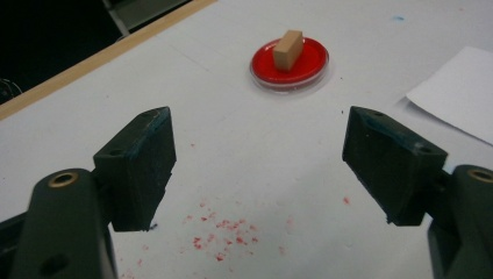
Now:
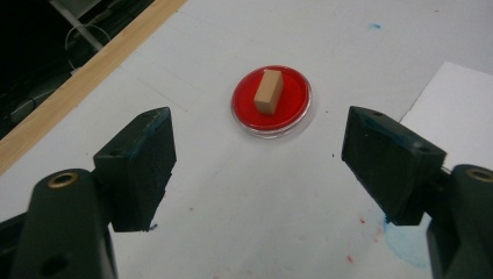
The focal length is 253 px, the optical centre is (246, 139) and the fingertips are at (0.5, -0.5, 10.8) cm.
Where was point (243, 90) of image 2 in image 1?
[264, 51]
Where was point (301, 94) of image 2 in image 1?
[319, 59]
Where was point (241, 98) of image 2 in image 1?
[260, 57]
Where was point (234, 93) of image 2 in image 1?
[254, 55]
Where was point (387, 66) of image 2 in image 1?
[407, 48]
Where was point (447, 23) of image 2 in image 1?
[470, 19]
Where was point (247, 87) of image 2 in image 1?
[267, 49]
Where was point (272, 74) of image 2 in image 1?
[293, 33]
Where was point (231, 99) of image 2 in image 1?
[251, 60]
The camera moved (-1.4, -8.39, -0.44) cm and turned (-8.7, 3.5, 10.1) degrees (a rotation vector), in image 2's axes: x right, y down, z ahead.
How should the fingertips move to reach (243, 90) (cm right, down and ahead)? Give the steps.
Same point in image 1: (264, 51)
Lens distortion: small
Without the rotation = (264, 51) rotated by (8.7, -3.5, -10.1) degrees = (229, 5)
Shift in y = 5 - 90 = -85 px
Pixels from centre = 5 - 139 = -134 px
Depth = (focal length * move down - pixels from centre * move ahead) / shift = (253 * (-8.39) - (-134) * (-0.44)) / (-85) = (-2122.67 - 58.96) / (-85) = -2181.63 / (-85) = 25.7 cm
Right of the camera = (x - centre x) * depth / focal length = (243 - 246) * 25.7 / 253 = -0.3 cm
Down from the camera = (y - centre y) * depth / focal length = (90 - 139) * 25.7 / 253 = -5.0 cm
From the fingertips = (right, down, depth) - fingertips = (-0.3, -5.0, 25.7) - (0.5, -0.5, 10.8) = (-0.8, -4.5, 14.9) cm
Between the fingers? no
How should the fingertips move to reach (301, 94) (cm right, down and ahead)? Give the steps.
Same point in image 1: (319, 59)
Lens distortion: small
Without the rotation = (319, 59) rotated by (8.7, -3.5, -10.1) degrees = (287, 5)
Shift in y = 5 - 94 = -89 px
Pixels from centre = 5 - 139 = -134 px
Depth = (focal length * move down - pixels from centre * move ahead) / shift = (253 * (-8.39) - (-134) * (-0.44)) / (-89) = (-2122.67 - 58.96) / (-89) = -2181.63 / (-89) = 24.5 cm
Right of the camera = (x - centre x) * depth / focal length = (301 - 246) * 24.5 / 253 = 5.3 cm
Down from the camera = (y - centre y) * depth / focal length = (94 - 139) * 24.5 / 253 = -4.4 cm
From the fingertips = (right, down, depth) - fingertips = (5.3, -4.4, 24.5) - (0.5, -0.5, 10.8) = (4.8, -3.9, 13.7) cm
Between the fingers? no
